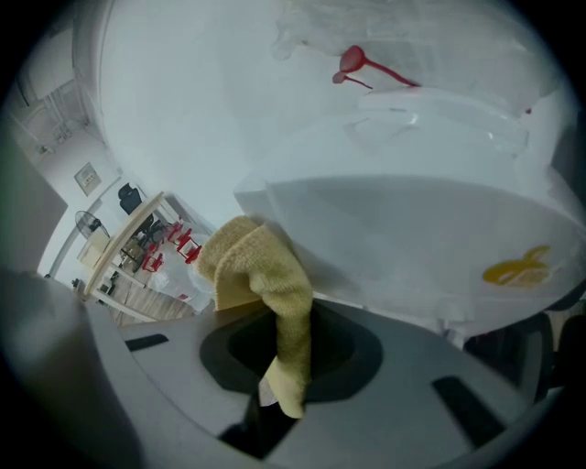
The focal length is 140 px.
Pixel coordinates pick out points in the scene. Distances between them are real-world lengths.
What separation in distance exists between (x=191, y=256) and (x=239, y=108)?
61.6 cm

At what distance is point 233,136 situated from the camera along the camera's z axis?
326 millimetres

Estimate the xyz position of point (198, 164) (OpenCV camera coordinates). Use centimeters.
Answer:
(-41.2, -28.7, 48.2)

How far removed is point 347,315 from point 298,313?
0.099ft

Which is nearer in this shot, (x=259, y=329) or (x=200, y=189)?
(x=259, y=329)

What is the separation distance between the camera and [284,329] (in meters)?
0.081

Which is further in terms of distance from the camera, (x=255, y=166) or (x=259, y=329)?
(x=255, y=166)

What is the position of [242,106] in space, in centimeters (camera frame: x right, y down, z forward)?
(-12.6, -29.6, 24.8)

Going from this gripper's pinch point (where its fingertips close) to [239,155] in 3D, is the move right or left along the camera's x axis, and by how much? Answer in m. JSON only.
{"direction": "left", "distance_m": 0.162}

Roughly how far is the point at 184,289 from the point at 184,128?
88.5cm

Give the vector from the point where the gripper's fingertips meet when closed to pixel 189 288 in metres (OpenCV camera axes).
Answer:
(-0.677, 0.306, 0.620)

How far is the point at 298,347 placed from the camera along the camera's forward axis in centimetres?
8.3

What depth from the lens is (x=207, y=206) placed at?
74.5 centimetres

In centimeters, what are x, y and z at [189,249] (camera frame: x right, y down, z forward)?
(-53.7, 8.8, 59.6)

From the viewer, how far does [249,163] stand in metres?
0.380

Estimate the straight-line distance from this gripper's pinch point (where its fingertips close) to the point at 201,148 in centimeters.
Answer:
57.7

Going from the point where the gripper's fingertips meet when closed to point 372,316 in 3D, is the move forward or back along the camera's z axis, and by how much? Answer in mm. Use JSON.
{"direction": "back", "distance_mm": 38}

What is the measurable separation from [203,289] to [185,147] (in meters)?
0.685

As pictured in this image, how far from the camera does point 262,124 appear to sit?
0.879ft

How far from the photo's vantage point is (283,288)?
0.271 ft

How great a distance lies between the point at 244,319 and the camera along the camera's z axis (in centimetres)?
6.8

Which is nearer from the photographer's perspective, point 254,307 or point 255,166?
point 254,307

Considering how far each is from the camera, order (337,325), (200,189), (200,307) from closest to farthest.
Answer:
(337,325) → (200,189) → (200,307)

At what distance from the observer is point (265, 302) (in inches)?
3.30

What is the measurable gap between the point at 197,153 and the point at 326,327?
65.3 cm

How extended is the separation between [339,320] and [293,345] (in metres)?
0.042

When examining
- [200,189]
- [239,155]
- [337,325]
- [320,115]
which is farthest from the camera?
[200,189]
